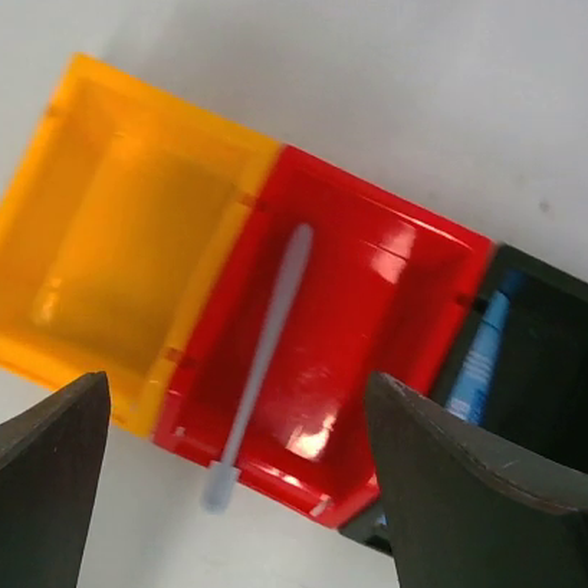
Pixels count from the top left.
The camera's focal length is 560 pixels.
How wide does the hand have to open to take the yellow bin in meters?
About 0.118 m across.
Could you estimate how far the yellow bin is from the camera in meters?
It's about 0.366 m away.
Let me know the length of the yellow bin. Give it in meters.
It comes to about 0.176 m.
